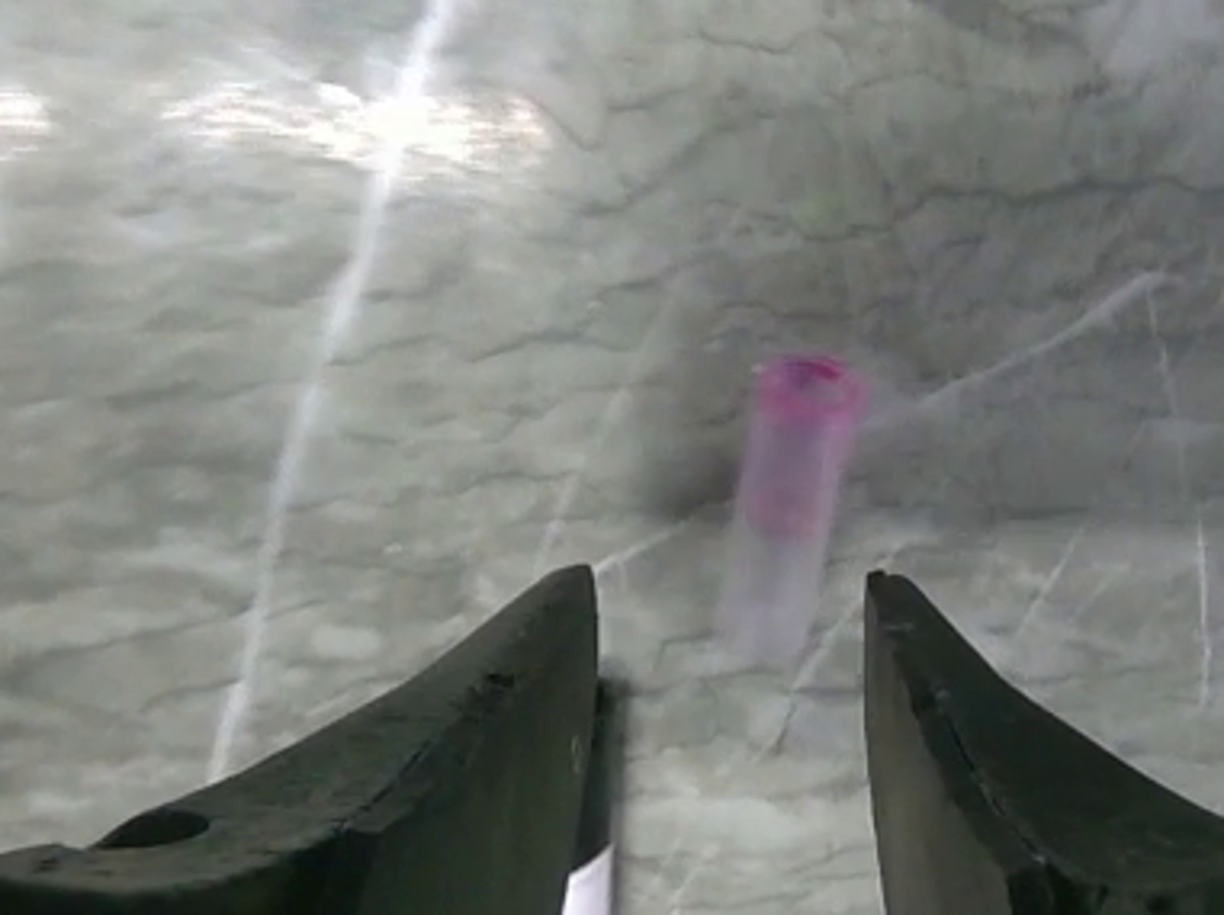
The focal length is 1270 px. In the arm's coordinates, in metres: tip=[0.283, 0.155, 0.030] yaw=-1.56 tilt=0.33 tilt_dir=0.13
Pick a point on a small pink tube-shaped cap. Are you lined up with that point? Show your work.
Small pink tube-shaped cap: at (804, 393)
Spot straight below the gripper: (735, 520)
Gap right in the picture ≈ 0.009 m
Gap up in the picture ≈ 0.019 m
Picture right, in the arm's axes = (cos(yaw), sin(yaw)) = (cos(-1.56), sin(-1.56)) = (0.011, -1.000)
Picture up, in the arm's axes = (-sin(yaw), cos(yaw)) = (1.000, 0.011)
Move = gap right · picture right + gap up · picture up = 0.009 · (0.011, -1.000) + 0.019 · (1.000, 0.011) = (0.019, -0.009) m
Target = tip + move = (0.283, 0.155) + (0.019, -0.009) = (0.302, 0.146) m
Distance to move = √(0.019² + (-0.009)²) = 0.021 m
Lined up (within 0.02 m)? 0.021 ≥ 0.02, so no
